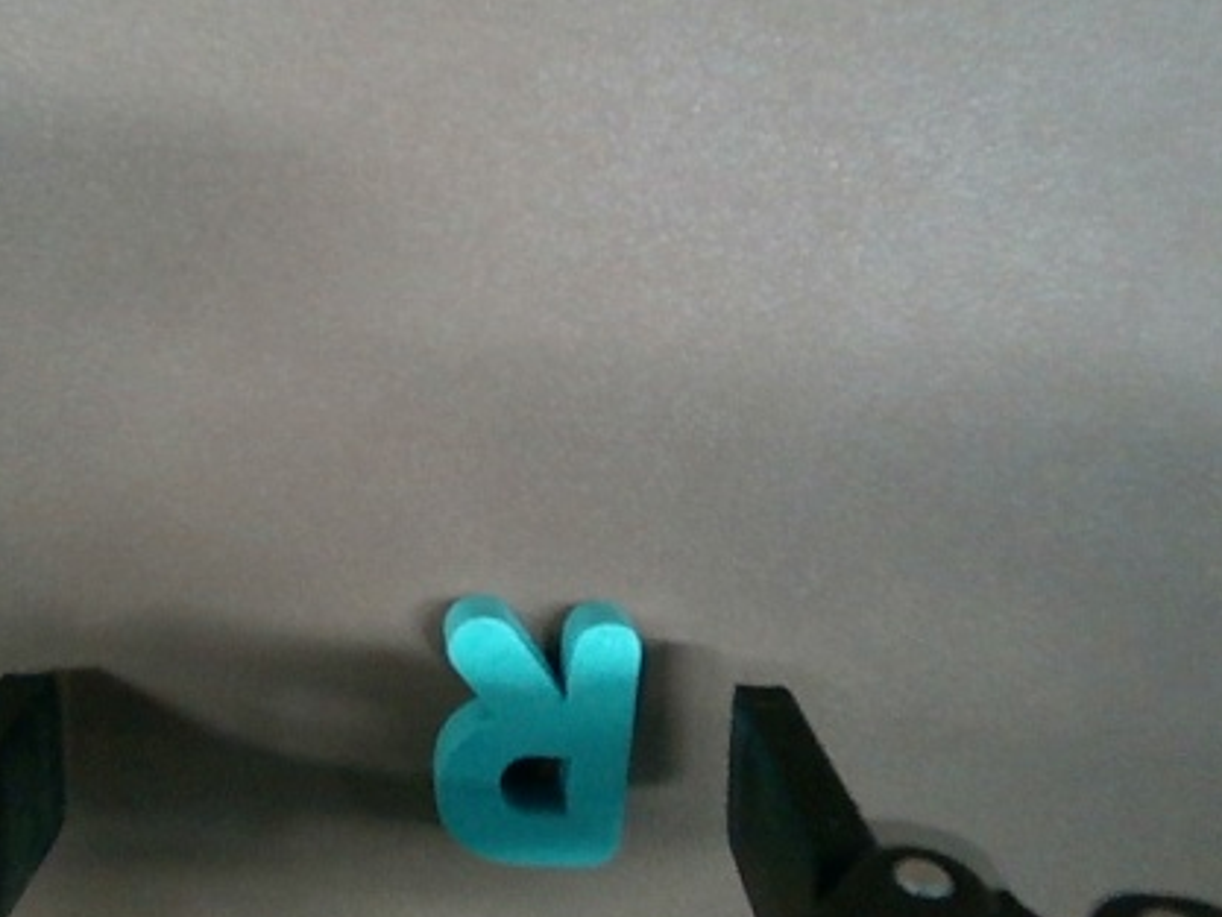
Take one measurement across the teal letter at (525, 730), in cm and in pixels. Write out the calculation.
Actual span: about 2.4 cm
Edges: (446, 724), (630, 740)
Span in pixels = sqrt((630 - 446)^2 + (740 - 724)^2) = 185 px
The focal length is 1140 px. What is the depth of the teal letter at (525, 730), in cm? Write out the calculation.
Depth = focal length * actual span / span in pixels = 1140 * 2.4 / 185 = 14.8 cm
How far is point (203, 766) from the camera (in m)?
0.150
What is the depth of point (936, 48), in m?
0.150
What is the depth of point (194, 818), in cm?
15.1
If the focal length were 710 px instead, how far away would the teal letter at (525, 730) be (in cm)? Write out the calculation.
Depth = focal length * actual span / span in pixels = 710 * 2.4 / 185 = 9.2 cm
